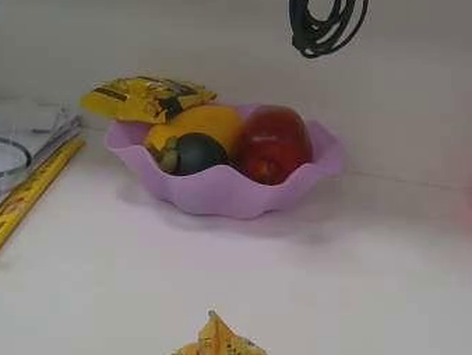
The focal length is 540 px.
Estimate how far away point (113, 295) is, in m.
0.352
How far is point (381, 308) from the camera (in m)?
0.372
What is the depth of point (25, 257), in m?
0.378
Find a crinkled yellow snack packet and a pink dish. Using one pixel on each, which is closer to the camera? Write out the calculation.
Crinkled yellow snack packet: at (130, 99), depth ≈ 50.5 cm
Pink dish: at (217, 190), depth ≈ 42.6 cm
Depths: 42.6 < 50.5
Answer: pink dish
